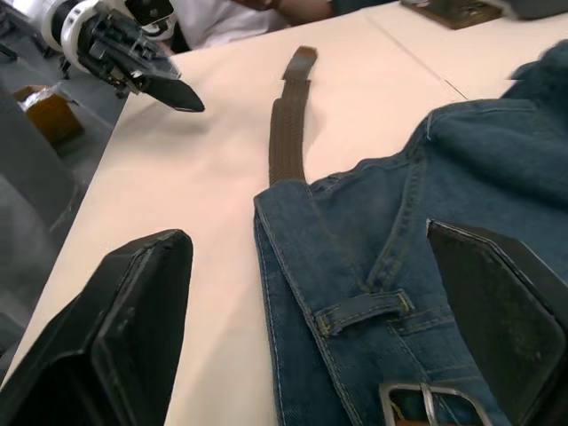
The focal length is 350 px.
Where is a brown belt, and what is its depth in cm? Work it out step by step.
Pixel: (288, 108)
Edges: (271, 114), (304, 117)
Size in the image = sqrt((304 - 271)^2 + (117 - 114)^2) = 33 px
Real size ≈ 3.4 cm
Depth = focal length * real size / size in the image = 350 * 3.4 / 33 = 36.1 cm
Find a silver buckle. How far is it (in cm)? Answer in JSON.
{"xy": [385, 390], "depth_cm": 15.0}
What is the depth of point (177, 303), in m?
0.085
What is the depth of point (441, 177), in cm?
24.6
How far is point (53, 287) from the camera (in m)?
0.243
